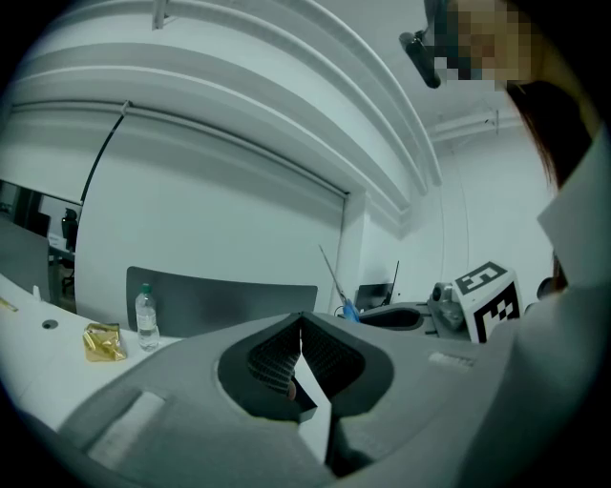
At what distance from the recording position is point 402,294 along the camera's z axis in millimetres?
1600

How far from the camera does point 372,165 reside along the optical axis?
1124mm

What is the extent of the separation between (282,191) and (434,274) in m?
1.945

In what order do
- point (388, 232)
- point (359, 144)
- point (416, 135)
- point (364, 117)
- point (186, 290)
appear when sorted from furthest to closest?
point (388, 232), point (364, 117), point (359, 144), point (416, 135), point (186, 290)

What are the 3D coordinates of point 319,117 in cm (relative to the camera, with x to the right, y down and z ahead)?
(10.0, -82.3, 76.8)

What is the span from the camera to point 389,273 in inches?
60.59

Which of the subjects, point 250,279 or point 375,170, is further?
point 375,170

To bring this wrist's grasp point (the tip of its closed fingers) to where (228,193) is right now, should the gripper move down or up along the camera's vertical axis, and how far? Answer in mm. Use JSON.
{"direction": "up", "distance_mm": 328}

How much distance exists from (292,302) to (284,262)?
32.3 centimetres

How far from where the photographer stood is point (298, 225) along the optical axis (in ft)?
3.288

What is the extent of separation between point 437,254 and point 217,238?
2.231 meters

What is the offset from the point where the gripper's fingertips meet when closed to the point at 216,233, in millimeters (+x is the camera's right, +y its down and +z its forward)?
(-477, -99, 590)

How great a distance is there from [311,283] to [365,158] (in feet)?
3.688

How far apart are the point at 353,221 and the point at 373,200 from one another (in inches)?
13.59

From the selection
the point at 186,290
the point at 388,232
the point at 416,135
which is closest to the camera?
the point at 186,290

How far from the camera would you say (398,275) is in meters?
1.688

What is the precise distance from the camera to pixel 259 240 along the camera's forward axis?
0.839 meters

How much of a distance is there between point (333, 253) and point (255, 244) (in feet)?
2.184

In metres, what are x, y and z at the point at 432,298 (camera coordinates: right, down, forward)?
(0.165, 0.072, 0.141)

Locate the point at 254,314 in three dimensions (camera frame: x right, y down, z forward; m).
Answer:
(-0.210, 0.305, 0.556)

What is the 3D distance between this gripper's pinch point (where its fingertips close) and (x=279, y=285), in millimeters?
540

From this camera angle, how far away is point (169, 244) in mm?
560

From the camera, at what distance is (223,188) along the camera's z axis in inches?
28.27

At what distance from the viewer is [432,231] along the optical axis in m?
1.484

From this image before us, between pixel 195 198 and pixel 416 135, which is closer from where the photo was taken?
pixel 195 198

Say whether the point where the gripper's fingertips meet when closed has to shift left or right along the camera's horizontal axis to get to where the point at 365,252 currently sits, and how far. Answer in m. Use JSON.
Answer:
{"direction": "right", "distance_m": 0.490}

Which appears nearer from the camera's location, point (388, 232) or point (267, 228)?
point (267, 228)
